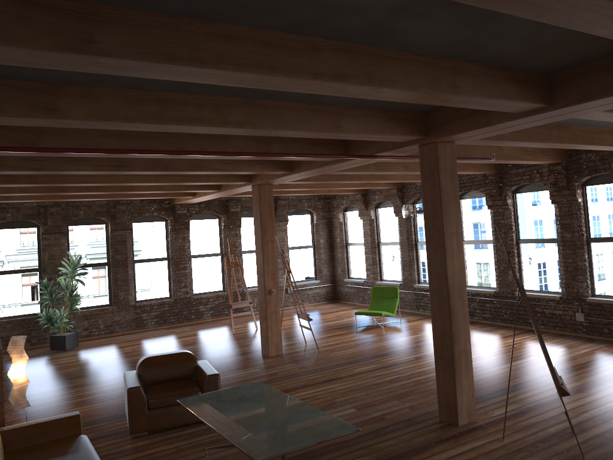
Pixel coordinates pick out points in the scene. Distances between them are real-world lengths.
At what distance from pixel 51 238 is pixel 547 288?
10.7m

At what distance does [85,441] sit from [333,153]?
421cm

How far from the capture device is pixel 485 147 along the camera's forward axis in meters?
8.44

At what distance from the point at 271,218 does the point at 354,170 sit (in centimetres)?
183

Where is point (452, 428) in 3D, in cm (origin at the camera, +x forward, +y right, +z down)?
(565, 155, 238)

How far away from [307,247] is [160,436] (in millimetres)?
10121

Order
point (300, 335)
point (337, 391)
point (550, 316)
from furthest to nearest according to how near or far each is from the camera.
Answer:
1. point (300, 335)
2. point (550, 316)
3. point (337, 391)

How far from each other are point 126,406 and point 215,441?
4.16ft

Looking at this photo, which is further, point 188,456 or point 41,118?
point 188,456

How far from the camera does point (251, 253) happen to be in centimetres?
1487

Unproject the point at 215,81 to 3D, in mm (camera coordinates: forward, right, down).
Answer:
(3141, -541, -736)

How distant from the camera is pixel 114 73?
2.88 metres

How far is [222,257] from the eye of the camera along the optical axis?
14.4 m

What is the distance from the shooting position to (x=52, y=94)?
3826mm

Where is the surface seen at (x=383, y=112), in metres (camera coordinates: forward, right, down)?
(5.45, 0.79, -0.96)

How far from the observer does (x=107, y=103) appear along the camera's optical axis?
158 inches

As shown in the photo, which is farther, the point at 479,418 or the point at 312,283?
the point at 312,283

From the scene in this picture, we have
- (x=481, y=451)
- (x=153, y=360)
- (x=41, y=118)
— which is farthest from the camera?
(x=153, y=360)

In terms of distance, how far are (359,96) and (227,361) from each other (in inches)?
269

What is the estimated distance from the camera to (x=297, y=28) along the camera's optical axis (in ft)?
10.2

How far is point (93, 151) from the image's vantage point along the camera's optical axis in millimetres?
4717

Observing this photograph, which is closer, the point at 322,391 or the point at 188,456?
the point at 188,456

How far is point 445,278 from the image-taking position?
5.77 meters
